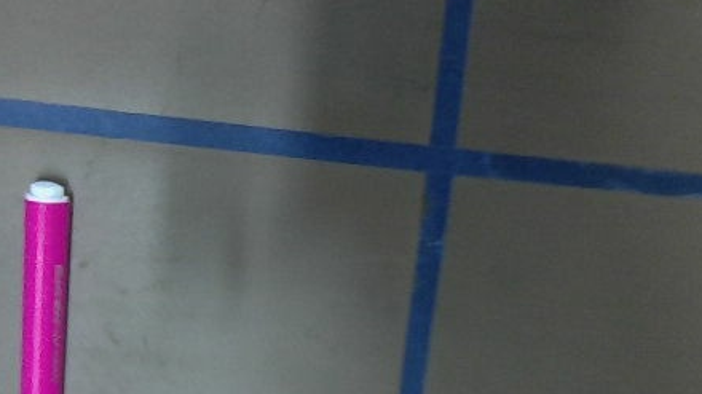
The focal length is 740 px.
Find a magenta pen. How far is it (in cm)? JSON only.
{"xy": [48, 209], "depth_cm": 26.2}
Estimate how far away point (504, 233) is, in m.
0.275
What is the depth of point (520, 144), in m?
0.267
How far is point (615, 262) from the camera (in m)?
0.278
